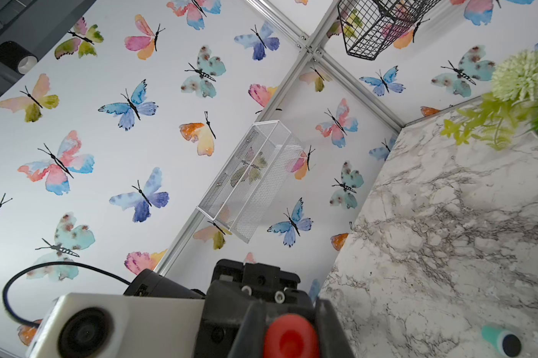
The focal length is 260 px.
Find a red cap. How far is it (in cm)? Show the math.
Position in the image: (290, 342)
Edges: (263, 355), (318, 355)
Span in the image = 318 − 263 = 55 px
Real span ≈ 1.5 cm
Distance from the camera = focal length × real span / span in the image = 260 × 1.5 / 55 = 7.1 cm
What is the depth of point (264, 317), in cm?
8.6
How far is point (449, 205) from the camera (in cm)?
50.0
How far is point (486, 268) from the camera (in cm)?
37.5
